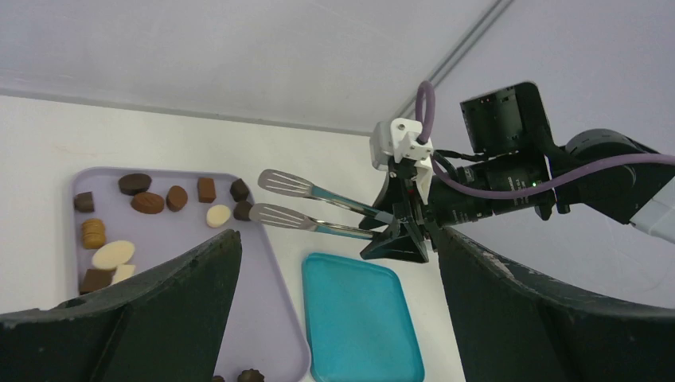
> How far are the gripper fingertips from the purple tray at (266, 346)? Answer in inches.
approx. 12.1 inches
